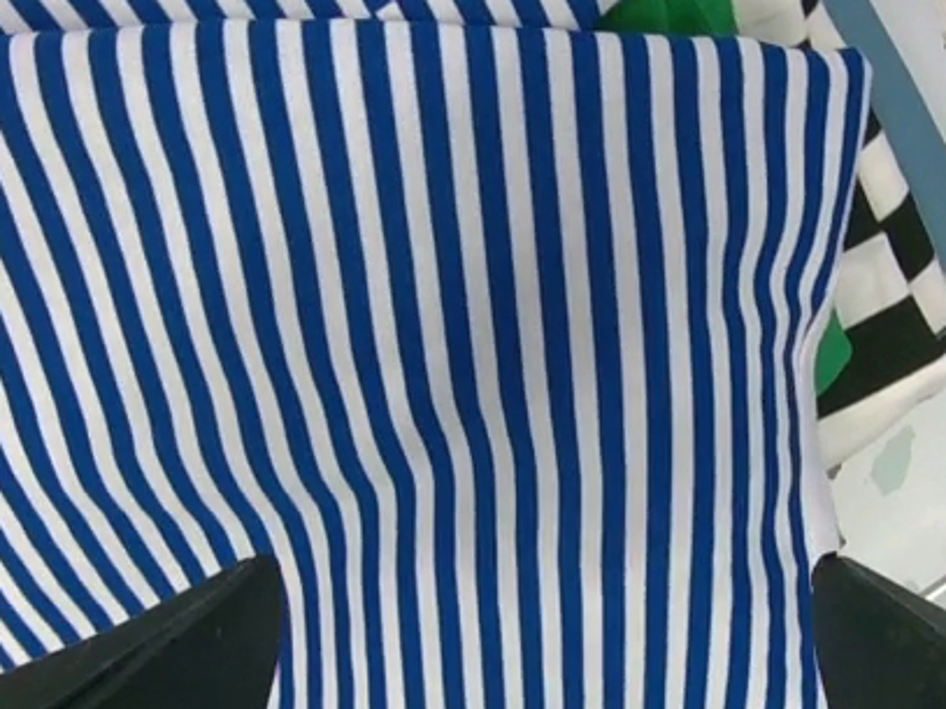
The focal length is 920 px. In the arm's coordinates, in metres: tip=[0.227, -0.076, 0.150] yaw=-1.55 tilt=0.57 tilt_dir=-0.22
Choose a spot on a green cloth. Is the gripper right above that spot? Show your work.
Green cloth: pixel (682, 1)
Going straight down, the gripper lands at: (490, 413)
Error right in the picture ≈ 0.044 m
Error up in the picture ≈ 0.099 m
Picture right, in the arm's axes = (cos(yaw), sin(yaw)) = (cos(-1.55), sin(-1.55)) = (0.021, -1.000)
Picture up, in the arm's axes = (-sin(yaw), cos(yaw)) = (1.000, 0.021)
Move = error right × picture right + error up × picture up = 0.044 × (0.021, -1.000) + 0.099 × (1.000, 0.021) = (0.100, -0.042) m
Goal = tip + move = (0.227, -0.076) + (0.100, -0.042) = (0.327, -0.118) m
Distance to move = √(0.100² + (-0.042)²) = 0.108 m
Lined up (within 0.02 m)? 0.108 ≥ 0.02, so no
